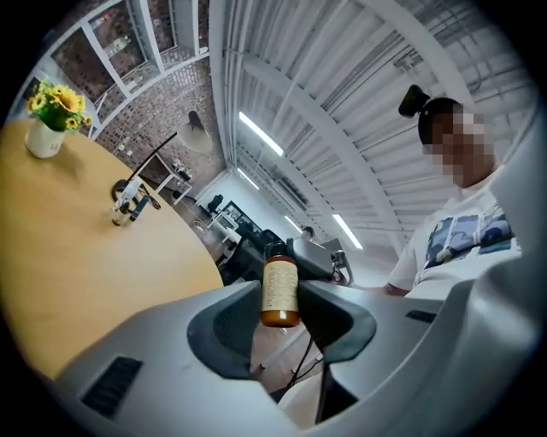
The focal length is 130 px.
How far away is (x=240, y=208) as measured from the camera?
508.6cm

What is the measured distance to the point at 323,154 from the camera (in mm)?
2499

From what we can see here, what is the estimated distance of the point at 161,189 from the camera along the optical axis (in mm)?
2907

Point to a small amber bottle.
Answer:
(279, 286)

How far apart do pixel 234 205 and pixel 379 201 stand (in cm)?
471.2

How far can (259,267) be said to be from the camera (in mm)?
1168

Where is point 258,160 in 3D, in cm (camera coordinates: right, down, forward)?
(-61.3, -180.6, 412.6)

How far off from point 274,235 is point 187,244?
772mm

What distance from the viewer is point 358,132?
5.243ft

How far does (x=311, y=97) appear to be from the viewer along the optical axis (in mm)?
1558

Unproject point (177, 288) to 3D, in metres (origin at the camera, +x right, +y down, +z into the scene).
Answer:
(-0.302, 0.225, 0.304)

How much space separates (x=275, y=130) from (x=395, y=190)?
287.2cm

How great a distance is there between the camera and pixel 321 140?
7.353 ft

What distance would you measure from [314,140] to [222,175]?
4.174 metres

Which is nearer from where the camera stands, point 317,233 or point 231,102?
point 231,102

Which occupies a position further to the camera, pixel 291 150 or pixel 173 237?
pixel 291 150

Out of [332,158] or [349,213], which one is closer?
[332,158]

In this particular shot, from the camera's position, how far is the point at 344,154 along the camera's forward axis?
1.857 metres
